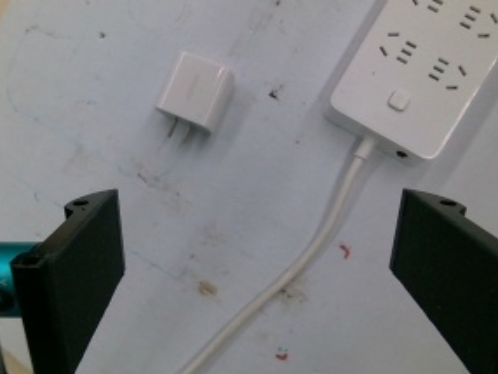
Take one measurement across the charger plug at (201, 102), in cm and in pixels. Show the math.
Actual size ~ 4.8 cm
Edges: (166, 88), (223, 112)
Size in pixels = sqrt((223 - 166)**2 + (112 - 88)**2) = 62 px
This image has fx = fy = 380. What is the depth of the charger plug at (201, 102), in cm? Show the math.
Depth = focal length * actual size / size in pixels = 380 * 4.8 / 62 = 29.4 cm
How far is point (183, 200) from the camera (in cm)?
30.6
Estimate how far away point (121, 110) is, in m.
0.31
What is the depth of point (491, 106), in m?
0.29
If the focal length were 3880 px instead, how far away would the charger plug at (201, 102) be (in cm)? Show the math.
Depth = focal length * actual size / size in pixels = 3880 * 4.8 / 62 = 300.4 cm
